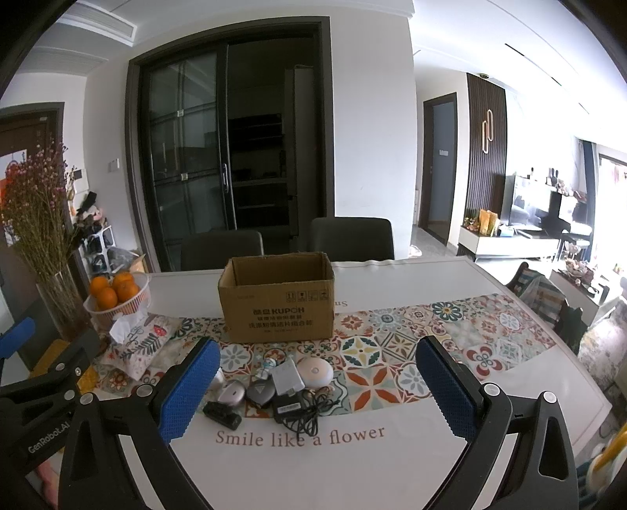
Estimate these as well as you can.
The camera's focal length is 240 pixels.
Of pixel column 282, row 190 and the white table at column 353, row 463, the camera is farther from pixel column 282, row 190.
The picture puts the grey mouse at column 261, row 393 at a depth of 14.4 in.
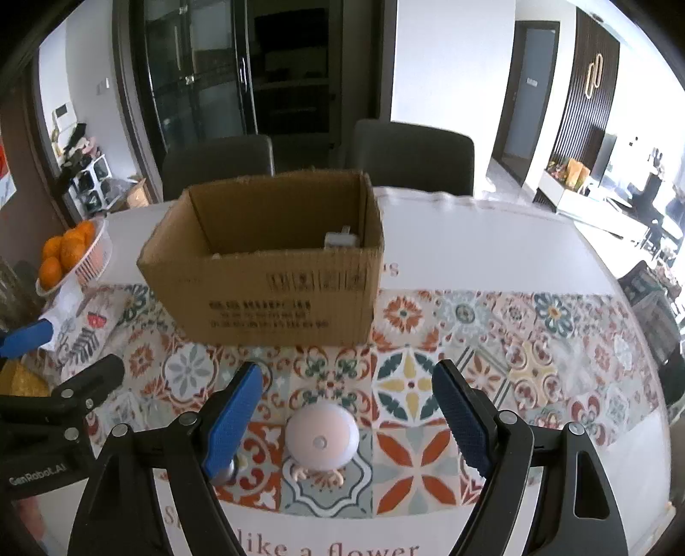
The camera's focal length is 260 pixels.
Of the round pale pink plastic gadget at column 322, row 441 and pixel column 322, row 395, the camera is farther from pixel column 322, row 395.
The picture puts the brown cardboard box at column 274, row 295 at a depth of 9.0 in.
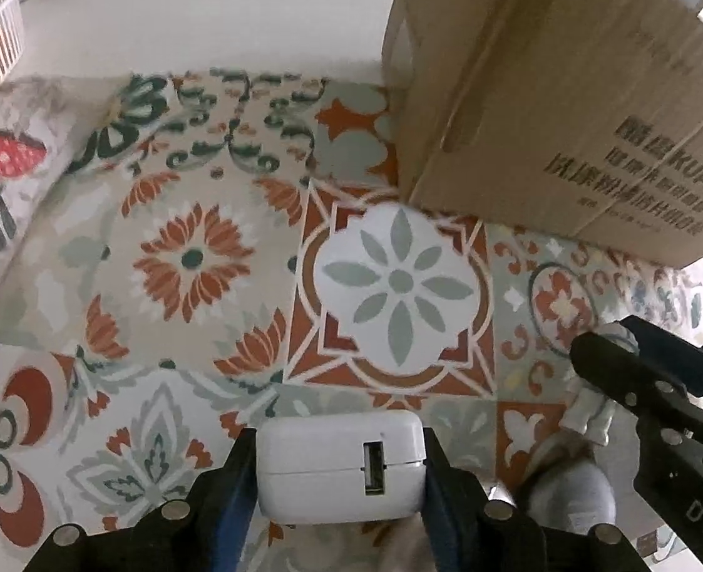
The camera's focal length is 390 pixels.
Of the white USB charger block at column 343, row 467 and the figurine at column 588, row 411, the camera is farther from the figurine.
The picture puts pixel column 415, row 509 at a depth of 3.3 in.
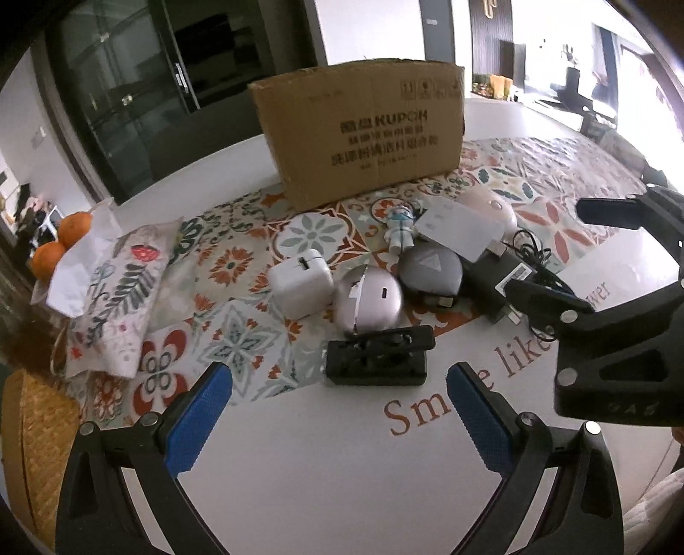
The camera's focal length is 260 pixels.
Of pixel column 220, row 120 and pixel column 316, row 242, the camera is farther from pixel column 220, row 120.
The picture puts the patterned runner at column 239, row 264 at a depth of 10.3 in.
